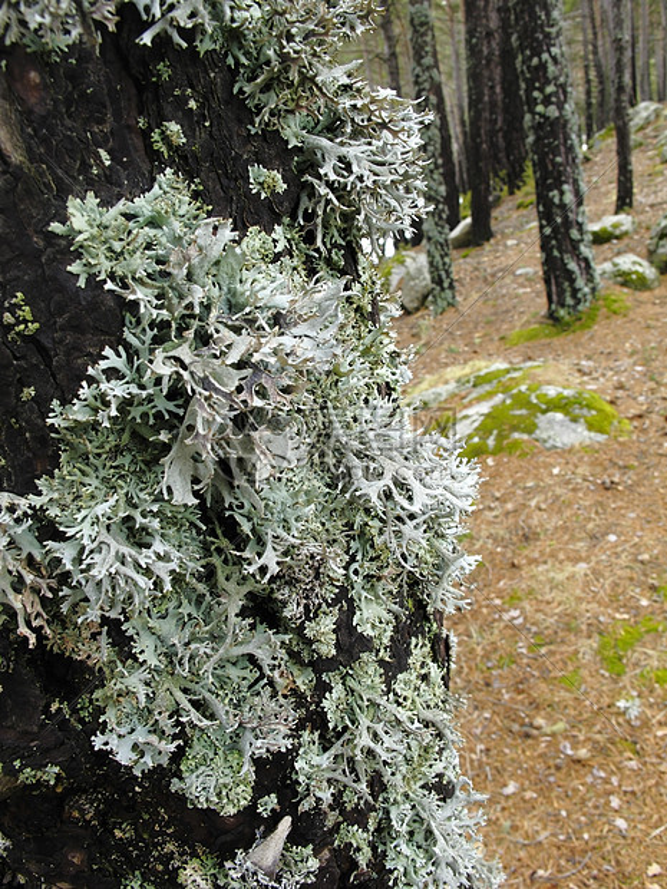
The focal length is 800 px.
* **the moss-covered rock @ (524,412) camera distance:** 3.46 metres
